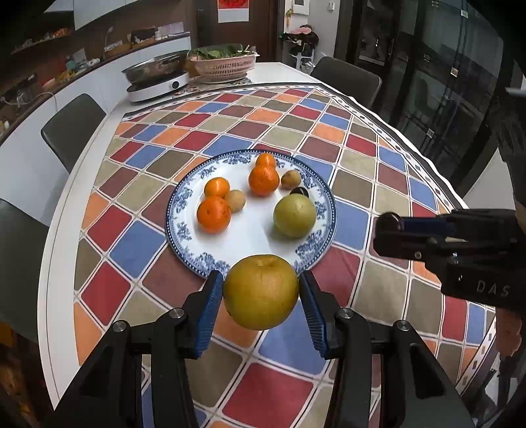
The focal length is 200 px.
> To bring the yellow-brown pear at (261,291) horizontally closer to the electric cooker, is moving it rightward in the image the wrong way?
yes
> From the camera's view, to catch the yellow-brown pear at (261,291) before it topples sideways into the electric cooker, put the support on its right or left side?
left
> Swinging the camera right or left would put the blue-and-white plate at (184,230) farther from the centre of view. Which is it?
right
> Which way should the blue-and-white plate at (184,230) slide to reach the nearer side edge of the photo, left or right?
left
